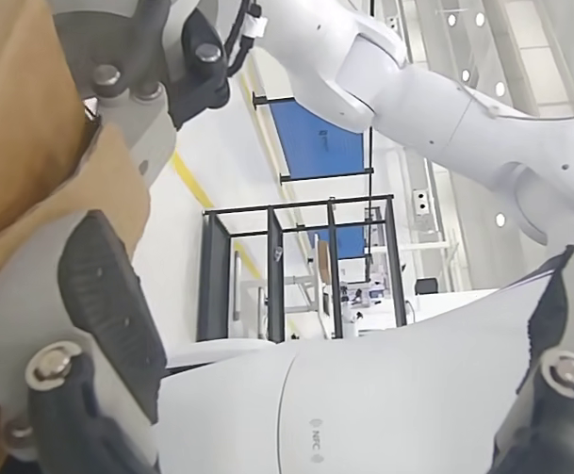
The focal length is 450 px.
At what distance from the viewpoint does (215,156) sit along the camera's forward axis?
2.966 meters

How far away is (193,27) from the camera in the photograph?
0.488 feet

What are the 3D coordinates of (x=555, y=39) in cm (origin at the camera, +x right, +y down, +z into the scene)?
(307.1, -227.5, 480.5)

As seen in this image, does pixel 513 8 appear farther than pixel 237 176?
Yes

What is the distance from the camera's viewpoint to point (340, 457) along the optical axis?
412 millimetres

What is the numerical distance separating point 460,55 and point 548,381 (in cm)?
633.0

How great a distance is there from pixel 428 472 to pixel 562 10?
230.58 inches

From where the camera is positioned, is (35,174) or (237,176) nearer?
(35,174)

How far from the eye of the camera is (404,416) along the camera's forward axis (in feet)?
1.297

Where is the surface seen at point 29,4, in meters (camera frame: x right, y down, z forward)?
(-0.061, -0.055, 0.109)

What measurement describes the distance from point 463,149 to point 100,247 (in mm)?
455

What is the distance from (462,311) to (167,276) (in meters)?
1.874

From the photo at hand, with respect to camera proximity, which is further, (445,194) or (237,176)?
(445,194)

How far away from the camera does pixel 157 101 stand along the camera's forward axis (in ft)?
0.455

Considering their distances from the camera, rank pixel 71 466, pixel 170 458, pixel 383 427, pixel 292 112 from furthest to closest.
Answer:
pixel 292 112 → pixel 170 458 → pixel 383 427 → pixel 71 466

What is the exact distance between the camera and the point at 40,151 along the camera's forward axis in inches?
4.30

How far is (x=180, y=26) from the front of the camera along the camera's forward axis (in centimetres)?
14.8

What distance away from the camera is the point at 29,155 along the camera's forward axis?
0.105 m

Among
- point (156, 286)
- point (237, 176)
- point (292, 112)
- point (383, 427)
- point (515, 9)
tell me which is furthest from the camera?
point (515, 9)

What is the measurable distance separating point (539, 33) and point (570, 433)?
6.076 meters

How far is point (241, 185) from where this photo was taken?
11.735 feet

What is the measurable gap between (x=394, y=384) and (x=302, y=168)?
4601mm

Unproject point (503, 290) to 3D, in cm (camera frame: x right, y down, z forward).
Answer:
(20.5, 5.1, 41.1)
